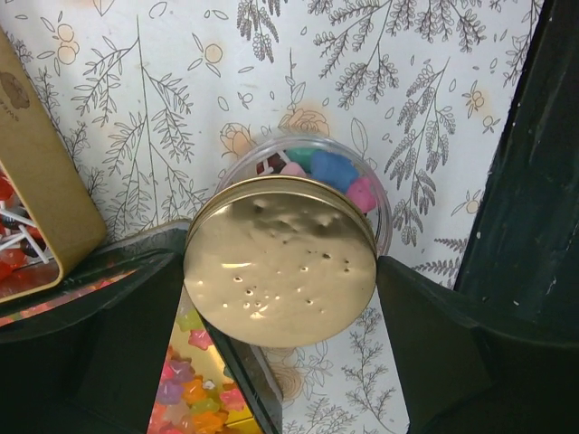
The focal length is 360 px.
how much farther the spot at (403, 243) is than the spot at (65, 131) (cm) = 3.1
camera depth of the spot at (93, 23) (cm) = 17.9
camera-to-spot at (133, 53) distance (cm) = 18.5
